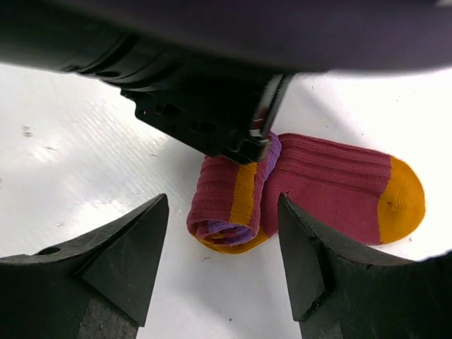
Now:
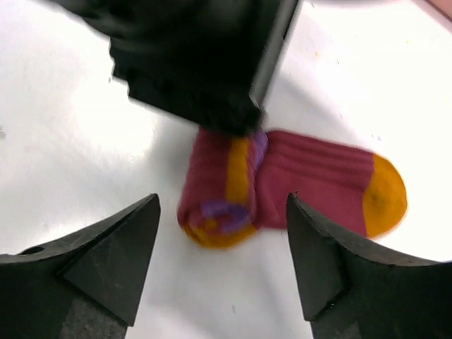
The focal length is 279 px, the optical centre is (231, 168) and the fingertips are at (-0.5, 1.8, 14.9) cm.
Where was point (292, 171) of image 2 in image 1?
[304, 176]
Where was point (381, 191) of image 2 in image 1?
[397, 197]
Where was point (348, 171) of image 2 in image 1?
[363, 175]
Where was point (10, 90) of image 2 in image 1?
[36, 90]
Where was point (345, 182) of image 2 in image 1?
[359, 187]
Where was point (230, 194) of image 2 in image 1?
[235, 215]
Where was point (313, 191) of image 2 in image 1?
[324, 195]
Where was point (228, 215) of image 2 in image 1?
[233, 231]
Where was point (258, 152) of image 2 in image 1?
[269, 163]
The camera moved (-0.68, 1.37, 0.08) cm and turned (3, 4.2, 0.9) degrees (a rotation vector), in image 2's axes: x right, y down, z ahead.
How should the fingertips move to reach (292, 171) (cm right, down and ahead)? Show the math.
In image 1: (304, 176)
Lens distortion: small
Without the rotation = (304, 176) rotated by (-3, -4.2, -0.9) degrees = (283, 189)
Disparity in y = 189 − 171 = 18 px
Pixels from centre = 189 − 168 = 21 px
Depth = (focal length × move down − pixels from centre × move ahead) / disparity = (279 × 1.37 − 21 × 0.08) / 18 = (382.23 − 1.68) / 18 = 380.55 / 18 = 21.1 cm
Right of the camera = (x − centre x) × depth / focal length = (292 − 231) × 21.1 / 279 = 4.6 cm
Down from the camera = (y − centre y) × depth / focal length = (171 − 168) × 21.1 / 279 = 0.2 cm
Offset = (right, down, depth) − fingertips = (4.6, 0.2, 21.1) − (-0.5, 1.8, 14.9) = (5.1, -1.6, 6.2) cm
Would the fingertips close on that exact spot? no
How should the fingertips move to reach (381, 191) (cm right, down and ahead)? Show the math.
In image 1: (397, 197)
Lens distortion: small
Without the rotation = (397, 197) rotated by (-3, -4.2, -0.9) degrees = (372, 208)
Disparity in y = 208 − 191 = 17 px
Pixels from centre = 208 − 168 = 40 px
Depth = (focal length × move down − pixels from centre × move ahead) / disparity = (279 × 1.37 − 40 × 0.08) / 17 = (382.23 − 3.2) / 17 = 379.03 / 17 = 22.3 cm
Right of the camera = (x − centre x) × depth / focal length = (381 − 231) × 22.3 / 279 = 12.0 cm
Down from the camera = (y − centre y) × depth / focal length = (191 − 168) × 22.3 / 279 = 1.8 cm
Offset = (right, down, depth) − fingertips = (12.0, 1.8, 22.3) − (-0.5, 1.8, 14.9) = (12.5, 0.0, 7.4) cm
Would the fingertips close on that exact spot? no
